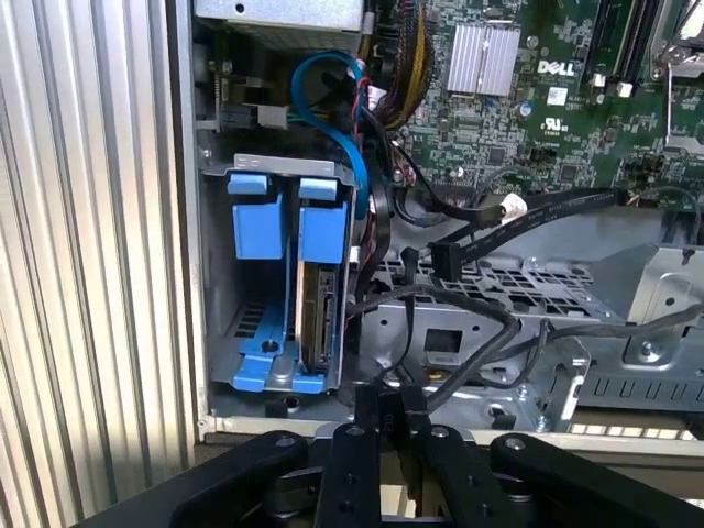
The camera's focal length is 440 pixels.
Find the depth of the grey drive cage at 276,167. Round it. About 8 in
Could you tell me how far apart the disk at 320,319 and the grey drive cage at 276,167 really are? Round it. About 3 in
How far off is the spot at pixel 279,91 from the green motherboard at 495,122? Round it. About 6 in
How far into the scene is the disk at 320,319, counting from the camera? Round it. About 9 in
What is the distance between the camera and the spot at pixel 219,33? Round it. About 7 in
Which sits in front relative to the camera, the spot at pixel 333,197 or the spot at pixel 56,156? The spot at pixel 333,197
